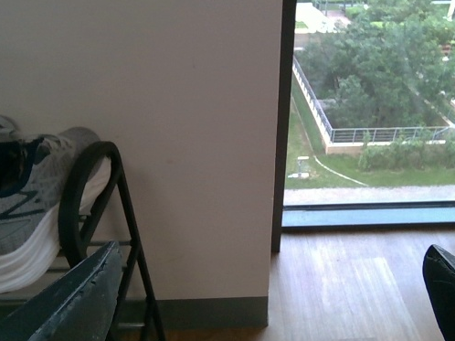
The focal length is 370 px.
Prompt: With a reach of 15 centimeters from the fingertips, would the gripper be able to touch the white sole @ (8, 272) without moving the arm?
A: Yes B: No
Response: B: No

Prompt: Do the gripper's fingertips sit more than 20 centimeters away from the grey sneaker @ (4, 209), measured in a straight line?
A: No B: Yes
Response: B: Yes

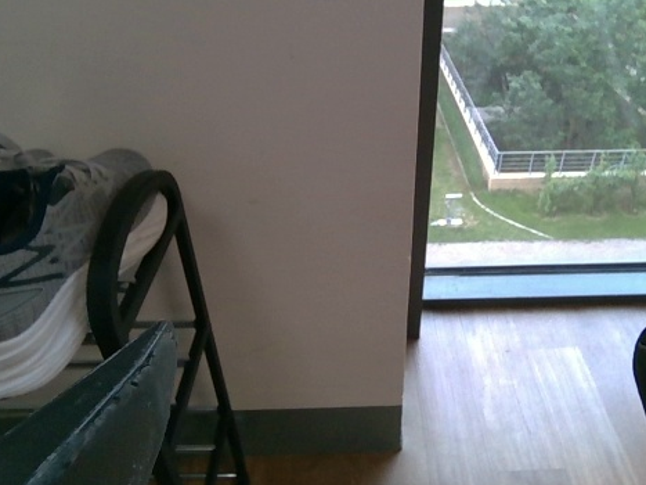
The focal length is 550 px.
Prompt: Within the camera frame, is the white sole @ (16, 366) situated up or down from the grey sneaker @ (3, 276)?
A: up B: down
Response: B: down

